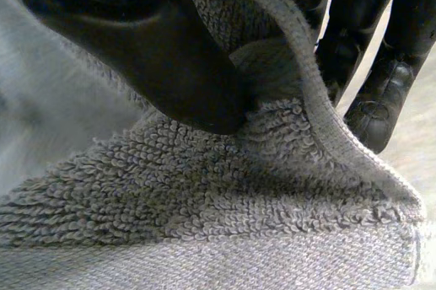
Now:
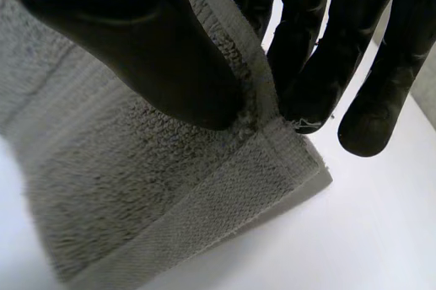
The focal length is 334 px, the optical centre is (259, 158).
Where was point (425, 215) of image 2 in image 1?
out of view
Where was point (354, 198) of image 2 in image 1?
out of view
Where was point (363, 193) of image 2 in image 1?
out of view
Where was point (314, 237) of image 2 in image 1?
out of view
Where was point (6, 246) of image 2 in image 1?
out of view
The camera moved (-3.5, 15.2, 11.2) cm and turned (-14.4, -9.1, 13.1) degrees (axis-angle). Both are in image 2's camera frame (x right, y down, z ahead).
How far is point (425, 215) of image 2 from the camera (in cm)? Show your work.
Same point in image 1: out of view, so can't triangulate
Estimated depth ~ 45.6 cm
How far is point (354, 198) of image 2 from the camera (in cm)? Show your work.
Same point in image 1: out of view, so can't triangulate
Estimated depth ~ 39.5 cm
